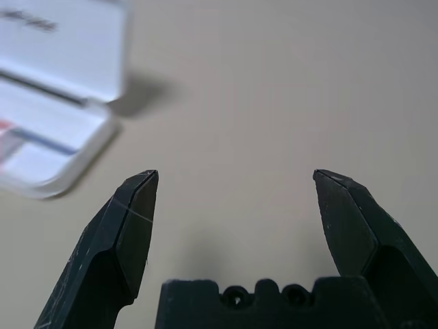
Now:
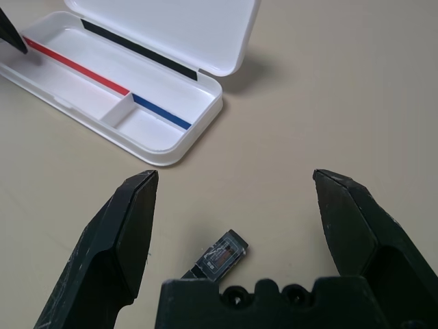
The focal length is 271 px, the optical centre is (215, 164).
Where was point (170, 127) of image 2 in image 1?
[59, 157]
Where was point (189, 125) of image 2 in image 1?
[78, 152]
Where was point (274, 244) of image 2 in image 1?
[164, 255]
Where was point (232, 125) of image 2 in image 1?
[123, 146]
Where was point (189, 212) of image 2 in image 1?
[77, 239]
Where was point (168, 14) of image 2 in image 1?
[46, 46]
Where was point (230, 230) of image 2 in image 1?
hidden
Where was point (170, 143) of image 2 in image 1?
[58, 173]
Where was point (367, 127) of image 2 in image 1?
[251, 132]
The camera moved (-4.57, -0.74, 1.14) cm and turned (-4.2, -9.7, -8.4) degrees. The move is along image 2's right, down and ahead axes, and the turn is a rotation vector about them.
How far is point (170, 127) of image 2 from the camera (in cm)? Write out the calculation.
In image 1: (59, 157)
Lens distortion: small
Without the rotation = (59, 157) rotated by (4.2, 9.7, 8.4) degrees = (118, 120)
Parallax in x = 118 - 170 = -52 px
Pixels from centre = 118 - 215 = -97 px
Depth = (focal length * move right - pixels from centre * move ahead) / parallax = (271 * (-4.57) - (-97) * 1.14) / (-52) = (-1238.47 - (-110.58)) / (-52) = -1127.89 / (-52) = 21.7 cm
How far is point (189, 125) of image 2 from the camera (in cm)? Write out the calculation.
In image 1: (78, 152)
Lens distortion: small
Without the rotation = (78, 152) rotated by (4.2, 9.7, 8.4) degrees = (135, 118)
Parallax in x = 135 - 189 = -54 px
Pixels from centre = 135 - 215 = -80 px
Depth = (focal length * move right - pixels from centre * move ahead) / parallax = (271 * (-4.57) - (-80) * 1.14) / (-54) = (-1238.47 - (-91.2)) / (-54) = -1147.27 / (-54) = 21.2 cm
